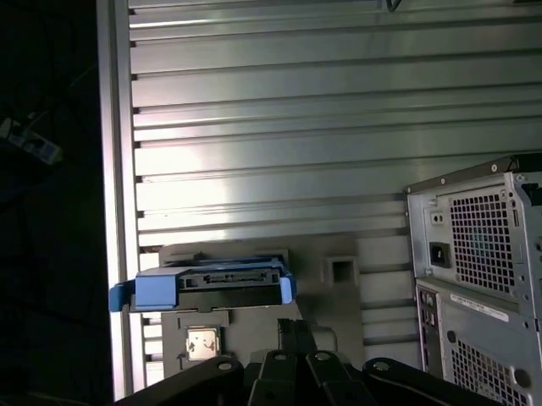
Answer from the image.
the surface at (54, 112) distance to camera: 1.21 m.
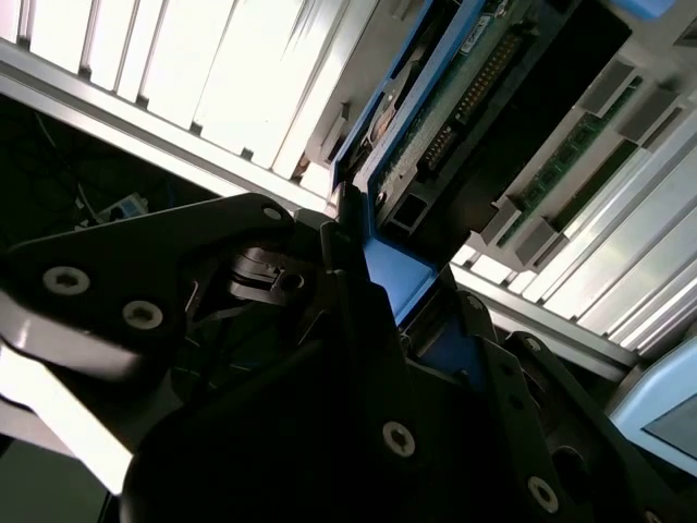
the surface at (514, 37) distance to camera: 0.11 m.
